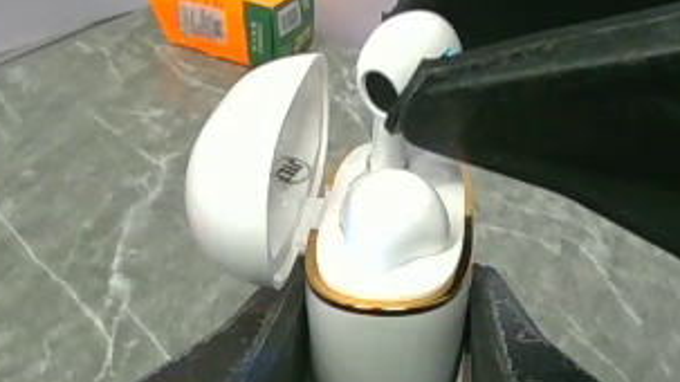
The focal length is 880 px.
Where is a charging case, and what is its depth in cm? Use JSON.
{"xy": [263, 207], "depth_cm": 11.4}
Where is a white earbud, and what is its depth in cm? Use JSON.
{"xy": [418, 37], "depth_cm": 13.2}
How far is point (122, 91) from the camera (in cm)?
74.8
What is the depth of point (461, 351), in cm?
12.7
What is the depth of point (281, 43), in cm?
79.1
